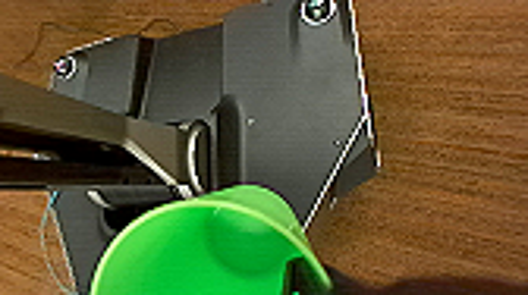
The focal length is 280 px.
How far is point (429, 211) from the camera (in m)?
0.633
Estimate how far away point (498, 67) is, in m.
0.631
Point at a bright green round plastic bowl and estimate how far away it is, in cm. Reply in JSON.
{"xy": [212, 246], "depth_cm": 18.7}
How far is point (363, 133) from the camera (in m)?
0.407
